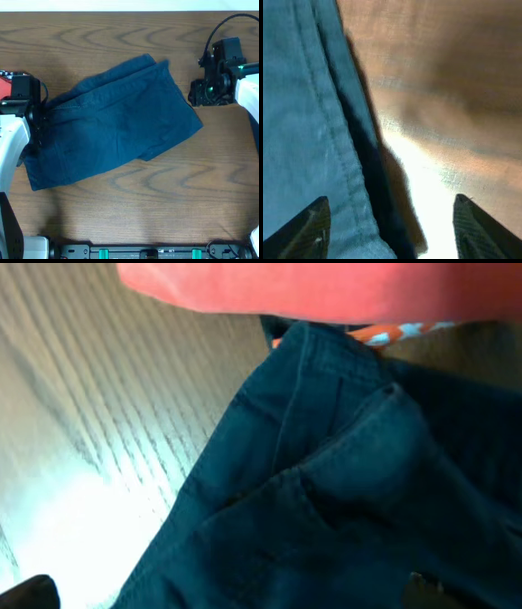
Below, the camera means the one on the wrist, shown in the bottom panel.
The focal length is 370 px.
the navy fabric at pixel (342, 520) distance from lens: 16.4 cm
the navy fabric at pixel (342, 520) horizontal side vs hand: right
